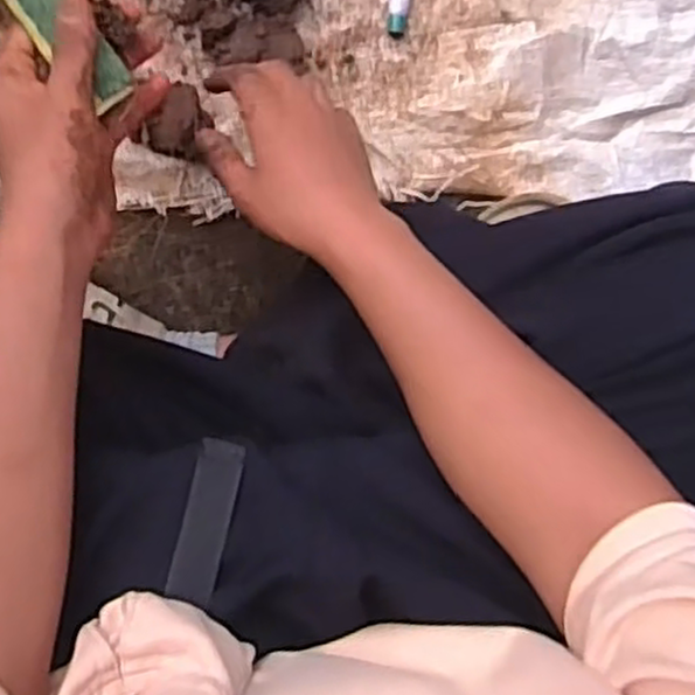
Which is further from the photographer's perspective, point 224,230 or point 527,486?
point 224,230

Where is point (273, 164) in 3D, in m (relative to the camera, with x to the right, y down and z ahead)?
(-0.045, -0.111, 0.526)

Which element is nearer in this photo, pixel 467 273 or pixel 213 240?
pixel 467 273

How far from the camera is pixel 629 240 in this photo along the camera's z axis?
19.82 inches

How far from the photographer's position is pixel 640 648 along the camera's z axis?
14.24 inches

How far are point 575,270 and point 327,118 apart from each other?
0.180 m

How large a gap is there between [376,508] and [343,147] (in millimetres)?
224

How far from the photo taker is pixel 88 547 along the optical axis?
446 millimetres

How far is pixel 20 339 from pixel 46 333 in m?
0.014

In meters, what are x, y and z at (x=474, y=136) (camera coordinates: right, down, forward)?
(0.100, -0.167, 0.688)

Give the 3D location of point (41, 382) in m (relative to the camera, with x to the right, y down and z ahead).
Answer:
(-0.150, 0.017, 0.426)

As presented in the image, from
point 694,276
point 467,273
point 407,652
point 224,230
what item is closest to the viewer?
point 407,652

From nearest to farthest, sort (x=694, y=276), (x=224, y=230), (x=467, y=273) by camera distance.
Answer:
(x=694, y=276) < (x=467, y=273) < (x=224, y=230)

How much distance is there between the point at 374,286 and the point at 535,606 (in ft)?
0.619

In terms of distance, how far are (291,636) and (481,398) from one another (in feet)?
0.509

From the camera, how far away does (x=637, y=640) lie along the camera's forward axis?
0.364 m

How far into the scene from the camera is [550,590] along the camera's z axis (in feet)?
1.405

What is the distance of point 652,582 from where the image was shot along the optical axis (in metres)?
0.372

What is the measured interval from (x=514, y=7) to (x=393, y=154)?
14.6cm

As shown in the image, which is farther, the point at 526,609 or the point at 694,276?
the point at 694,276

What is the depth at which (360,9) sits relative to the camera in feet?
2.192

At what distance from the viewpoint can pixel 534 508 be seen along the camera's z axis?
0.438m

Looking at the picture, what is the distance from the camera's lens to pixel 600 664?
37.3 cm
